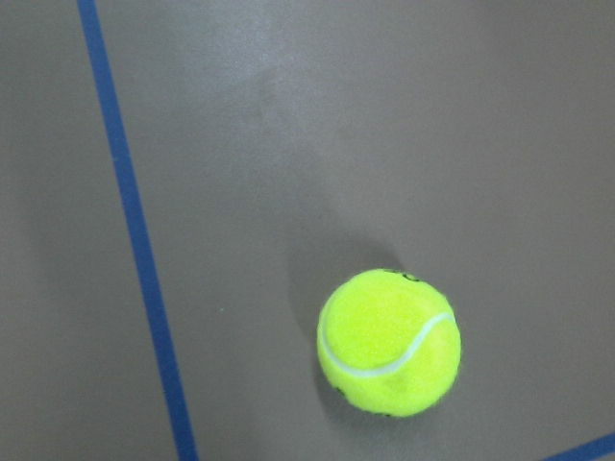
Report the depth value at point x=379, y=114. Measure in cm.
26.8 cm.
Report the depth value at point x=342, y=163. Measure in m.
0.263 m.
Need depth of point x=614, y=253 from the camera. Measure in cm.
27.0 cm.
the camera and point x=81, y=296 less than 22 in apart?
Yes.
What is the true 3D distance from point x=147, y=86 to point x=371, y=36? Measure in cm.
13.8 cm.
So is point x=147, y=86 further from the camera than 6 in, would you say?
Yes.
